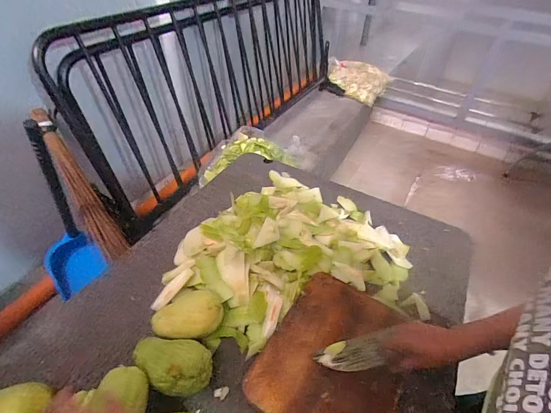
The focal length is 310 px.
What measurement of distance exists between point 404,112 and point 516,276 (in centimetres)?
155.6

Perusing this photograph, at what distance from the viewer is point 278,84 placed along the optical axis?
193.1 centimetres

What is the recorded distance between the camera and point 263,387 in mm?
510

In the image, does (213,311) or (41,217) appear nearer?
(213,311)

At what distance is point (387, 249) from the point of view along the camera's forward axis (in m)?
0.751

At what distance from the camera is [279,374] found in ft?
1.730

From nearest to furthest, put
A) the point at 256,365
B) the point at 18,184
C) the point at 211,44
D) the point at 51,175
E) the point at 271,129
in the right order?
the point at 256,365 → the point at 51,175 → the point at 18,184 → the point at 211,44 → the point at 271,129

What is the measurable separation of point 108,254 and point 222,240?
59.8 cm

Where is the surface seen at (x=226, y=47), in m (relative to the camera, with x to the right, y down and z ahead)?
(-0.216, -0.702, 1.373)

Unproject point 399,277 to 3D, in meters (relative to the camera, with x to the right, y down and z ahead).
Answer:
(0.290, 0.166, 0.706)

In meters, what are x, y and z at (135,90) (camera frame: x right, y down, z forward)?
(-0.511, -0.426, 1.144)

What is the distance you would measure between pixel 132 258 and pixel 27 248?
0.667 metres

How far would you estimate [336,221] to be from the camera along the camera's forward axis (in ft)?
2.574

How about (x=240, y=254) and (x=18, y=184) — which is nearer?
(x=240, y=254)

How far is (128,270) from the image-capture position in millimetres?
687

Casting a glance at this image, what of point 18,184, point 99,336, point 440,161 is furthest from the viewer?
point 440,161

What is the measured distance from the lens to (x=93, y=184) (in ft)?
3.306

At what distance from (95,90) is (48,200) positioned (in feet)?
1.384

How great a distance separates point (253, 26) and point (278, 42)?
0.680 feet

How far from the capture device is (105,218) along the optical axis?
1052 mm

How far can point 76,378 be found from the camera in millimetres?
537

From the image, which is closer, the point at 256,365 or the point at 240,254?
the point at 256,365

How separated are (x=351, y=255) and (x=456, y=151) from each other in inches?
86.41
